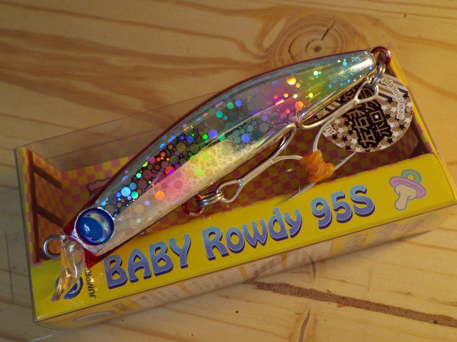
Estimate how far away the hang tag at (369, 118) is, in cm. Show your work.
Opposite edges: (322, 135), (410, 95)
True size ≈ 2.6 cm
Size in pixels = √((410 - 322)² + (135 - 95)²) = 97 px
Focal length ≈ 500 px
Distance from the camera = focal length × true size / size in pixels = 500 × 2.6 / 97 = 13.4 cm
